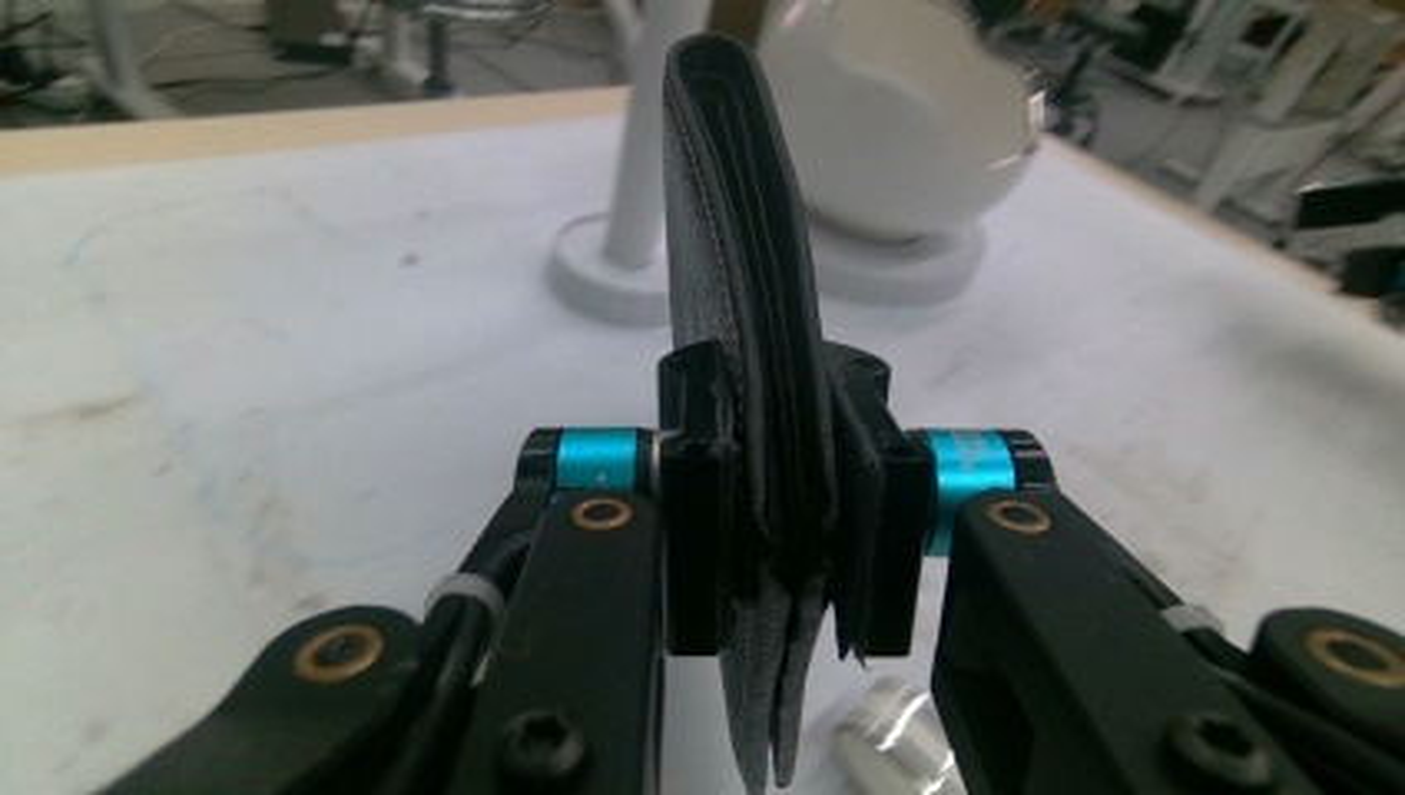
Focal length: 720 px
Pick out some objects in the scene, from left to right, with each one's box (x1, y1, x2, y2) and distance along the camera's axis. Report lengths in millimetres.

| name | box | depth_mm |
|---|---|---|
| white stand | [550, 0, 709, 325] | 273 |
| white round lamp | [759, 0, 1044, 305] | 281 |
| white stand | [809, 219, 984, 305] | 338 |

